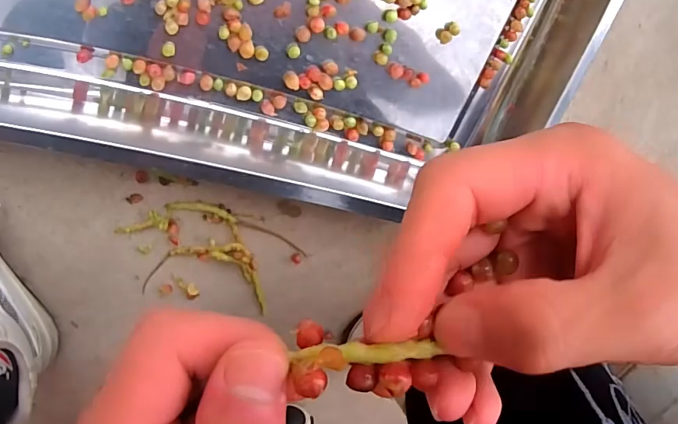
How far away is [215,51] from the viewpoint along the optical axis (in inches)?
10.93

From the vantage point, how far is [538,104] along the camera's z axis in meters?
0.338

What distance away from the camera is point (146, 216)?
32.7cm

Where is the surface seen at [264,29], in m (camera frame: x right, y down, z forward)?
(-0.046, -0.113, 0.279)

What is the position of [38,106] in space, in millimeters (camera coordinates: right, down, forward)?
(-196, -72, 264)

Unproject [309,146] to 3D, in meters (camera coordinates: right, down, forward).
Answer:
(-0.021, -0.046, 0.335)

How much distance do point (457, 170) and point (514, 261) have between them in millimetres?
38

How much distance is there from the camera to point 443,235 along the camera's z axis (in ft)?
0.365

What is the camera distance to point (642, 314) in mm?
91

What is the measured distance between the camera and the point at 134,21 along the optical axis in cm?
25.0

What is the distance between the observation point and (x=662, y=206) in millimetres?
104

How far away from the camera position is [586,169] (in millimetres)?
111

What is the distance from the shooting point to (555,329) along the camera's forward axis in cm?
9.2
